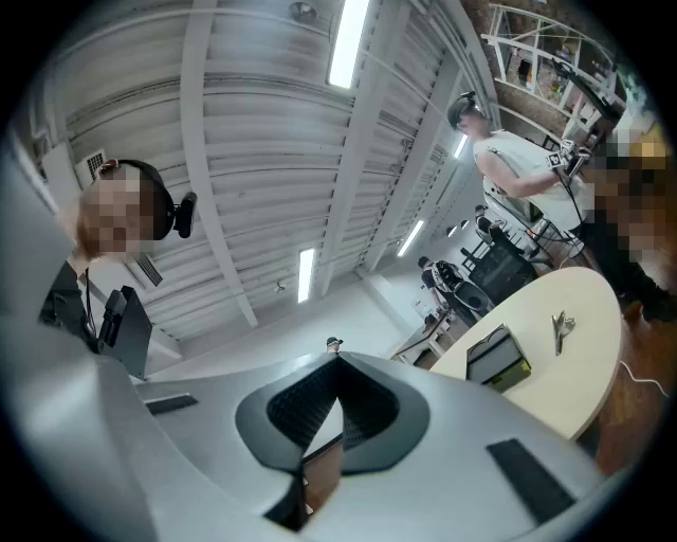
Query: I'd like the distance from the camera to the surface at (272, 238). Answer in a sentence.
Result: Seen from the camera, the surface at (272, 238) lies at a depth of 2101 millimetres.
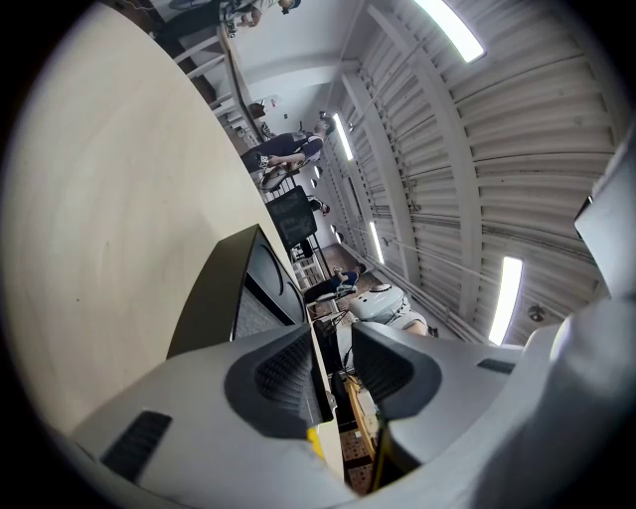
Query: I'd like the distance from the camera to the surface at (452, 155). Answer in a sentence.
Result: Seen from the camera, the surface at (452, 155) lies at a depth of 1219 millimetres.
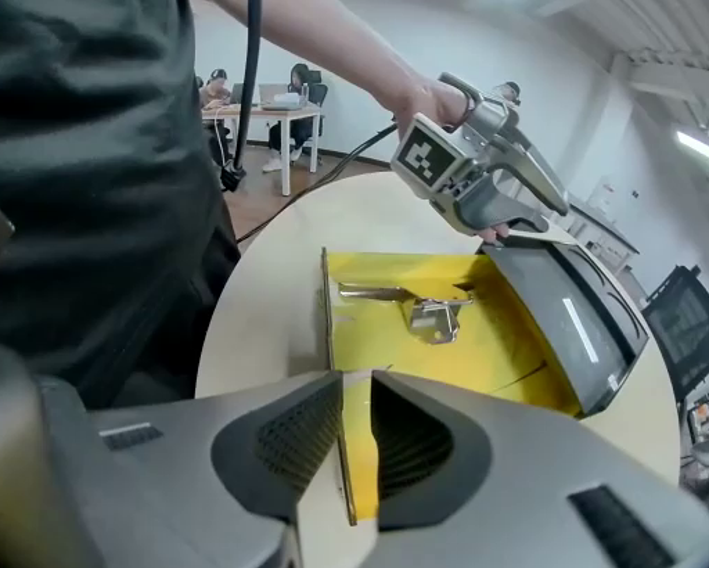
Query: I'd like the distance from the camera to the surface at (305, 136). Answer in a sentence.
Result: Seen from the camera, the surface at (305, 136) lies at a depth of 2089 millimetres.
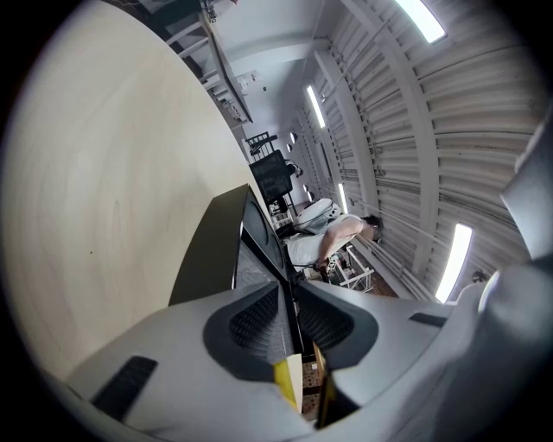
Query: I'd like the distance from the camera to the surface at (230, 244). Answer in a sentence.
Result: Seen from the camera, the surface at (230, 244) lies at a depth of 132 millimetres.
